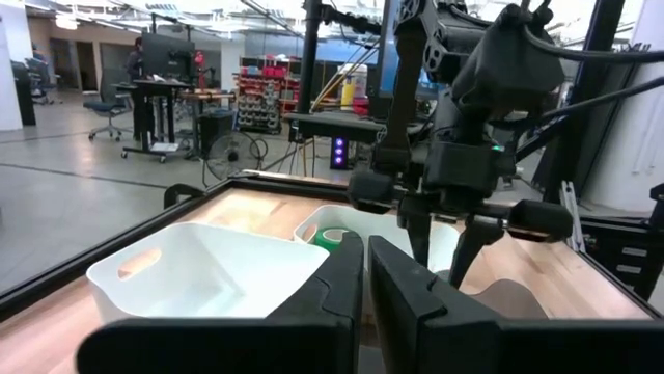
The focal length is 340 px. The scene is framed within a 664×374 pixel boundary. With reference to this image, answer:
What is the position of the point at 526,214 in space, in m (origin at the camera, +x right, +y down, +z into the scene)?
(0.157, 0.019, 0.273)

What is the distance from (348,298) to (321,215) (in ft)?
1.625

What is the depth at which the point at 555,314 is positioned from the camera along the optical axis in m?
0.410

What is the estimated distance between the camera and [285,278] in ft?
1.253

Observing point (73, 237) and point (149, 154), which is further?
point (149, 154)

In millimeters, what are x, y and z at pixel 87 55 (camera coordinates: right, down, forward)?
(-3345, -1829, 4497)

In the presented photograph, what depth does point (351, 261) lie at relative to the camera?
0.276 feet

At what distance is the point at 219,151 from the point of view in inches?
130.64

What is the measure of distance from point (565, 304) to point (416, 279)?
47.0 centimetres

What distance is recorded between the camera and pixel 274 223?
1.929 ft

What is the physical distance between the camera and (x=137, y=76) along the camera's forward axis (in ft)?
10.705

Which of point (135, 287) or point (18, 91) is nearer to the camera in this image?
point (135, 287)

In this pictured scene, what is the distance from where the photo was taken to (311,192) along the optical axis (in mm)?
746

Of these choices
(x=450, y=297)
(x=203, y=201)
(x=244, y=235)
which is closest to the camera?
(x=450, y=297)

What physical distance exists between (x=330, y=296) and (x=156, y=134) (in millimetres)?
4097

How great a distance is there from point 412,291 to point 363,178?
0.244 meters

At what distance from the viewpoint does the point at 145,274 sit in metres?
0.355

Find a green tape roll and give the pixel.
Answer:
(332, 237)
